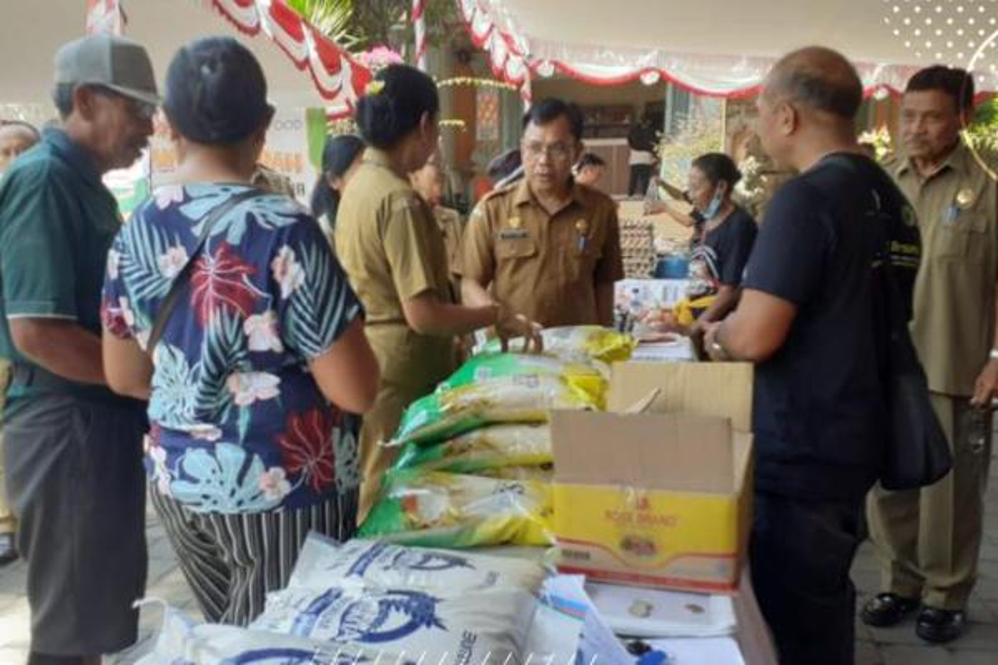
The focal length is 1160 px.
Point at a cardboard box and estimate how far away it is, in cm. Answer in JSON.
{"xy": [657, 479], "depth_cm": 187.2}
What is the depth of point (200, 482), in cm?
193.5
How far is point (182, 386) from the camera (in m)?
1.92
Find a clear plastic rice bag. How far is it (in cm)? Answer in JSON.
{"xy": [459, 511], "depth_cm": 204.3}
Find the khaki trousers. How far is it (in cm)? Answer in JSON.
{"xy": [935, 521], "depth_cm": 339.1}
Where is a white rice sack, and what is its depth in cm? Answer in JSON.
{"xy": [408, 567], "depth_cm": 175.6}
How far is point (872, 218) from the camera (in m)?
2.31
